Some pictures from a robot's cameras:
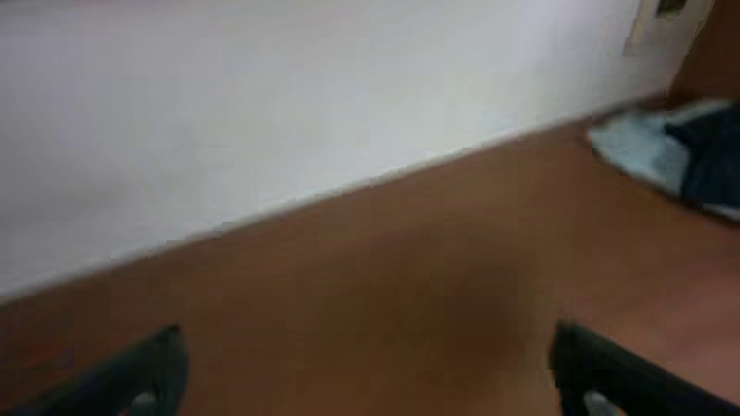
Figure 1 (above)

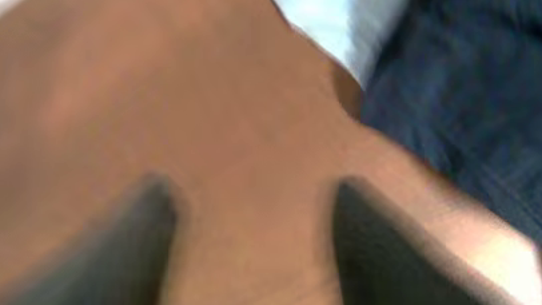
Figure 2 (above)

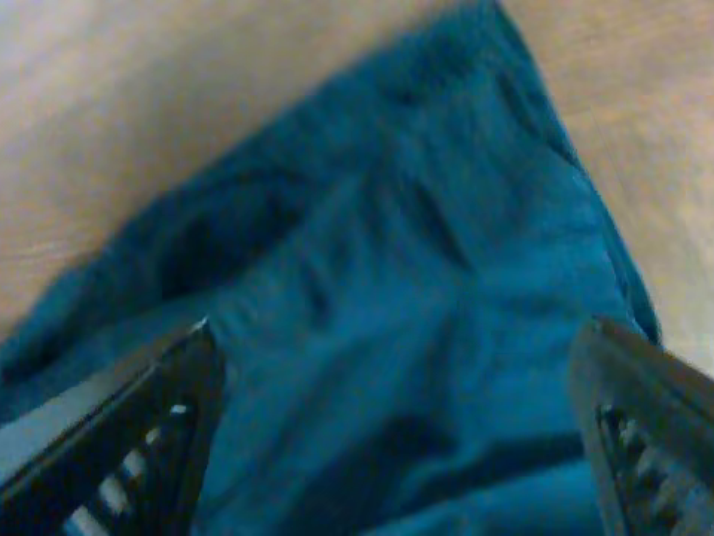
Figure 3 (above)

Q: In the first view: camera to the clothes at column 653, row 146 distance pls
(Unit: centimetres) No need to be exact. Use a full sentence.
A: Looking through the camera, the clothes at column 653, row 146 are about 71 cm away.
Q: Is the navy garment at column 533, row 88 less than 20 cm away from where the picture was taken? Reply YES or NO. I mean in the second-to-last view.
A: NO
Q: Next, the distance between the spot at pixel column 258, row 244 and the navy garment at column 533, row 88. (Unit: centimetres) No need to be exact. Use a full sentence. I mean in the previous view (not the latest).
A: distance from the spot at pixel column 258, row 244 to the navy garment at column 533, row 88 is roughly 24 cm
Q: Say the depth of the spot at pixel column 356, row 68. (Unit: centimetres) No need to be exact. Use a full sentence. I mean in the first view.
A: The distance from the camera to the spot at pixel column 356, row 68 comes out to 58 cm.
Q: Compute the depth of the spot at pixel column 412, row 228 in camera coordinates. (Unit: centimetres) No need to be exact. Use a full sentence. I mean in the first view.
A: The distance from the camera to the spot at pixel column 412, row 228 is 64 cm.
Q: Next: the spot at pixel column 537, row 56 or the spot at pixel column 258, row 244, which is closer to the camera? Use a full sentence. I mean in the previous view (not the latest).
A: Weighing the spot at pixel column 537, row 56 against the spot at pixel column 258, row 244 for camera distance, the nearer is the spot at pixel column 537, row 56.
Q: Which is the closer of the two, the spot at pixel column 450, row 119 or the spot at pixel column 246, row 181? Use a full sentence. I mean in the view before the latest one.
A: Comparing the spot at pixel column 450, row 119 and the spot at pixel column 246, row 181, the smaller distance from the camera belongs to the spot at pixel column 450, row 119.
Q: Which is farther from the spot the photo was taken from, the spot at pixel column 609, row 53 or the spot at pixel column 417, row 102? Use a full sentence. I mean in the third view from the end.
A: Of the spot at pixel column 609, row 53 and the spot at pixel column 417, row 102, the one with the larger depth is the spot at pixel column 609, row 53.
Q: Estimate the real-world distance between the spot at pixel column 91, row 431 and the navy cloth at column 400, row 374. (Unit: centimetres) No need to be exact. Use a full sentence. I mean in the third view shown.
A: The real-world distance between the spot at pixel column 91, row 431 and the navy cloth at column 400, row 374 is approximately 17 cm.
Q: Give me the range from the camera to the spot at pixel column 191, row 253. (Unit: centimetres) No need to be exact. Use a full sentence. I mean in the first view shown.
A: The spot at pixel column 191, row 253 sits 64 cm from the camera.
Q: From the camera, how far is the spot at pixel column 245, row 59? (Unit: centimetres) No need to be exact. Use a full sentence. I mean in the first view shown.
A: The spot at pixel column 245, row 59 appears at a camera distance of 51 cm.
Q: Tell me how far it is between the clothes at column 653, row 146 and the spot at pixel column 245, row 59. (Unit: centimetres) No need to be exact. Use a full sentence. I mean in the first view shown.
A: Between the clothes at column 653, row 146 and the spot at pixel column 245, row 59, the distance is 75 cm.
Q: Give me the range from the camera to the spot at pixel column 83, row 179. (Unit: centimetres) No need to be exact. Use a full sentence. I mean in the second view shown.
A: The z-distance from the camera to the spot at pixel column 83, row 179 is 42 cm.
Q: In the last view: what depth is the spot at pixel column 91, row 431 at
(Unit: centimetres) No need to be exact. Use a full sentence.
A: The spot at pixel column 91, row 431 appears at a camera distance of 7 cm.
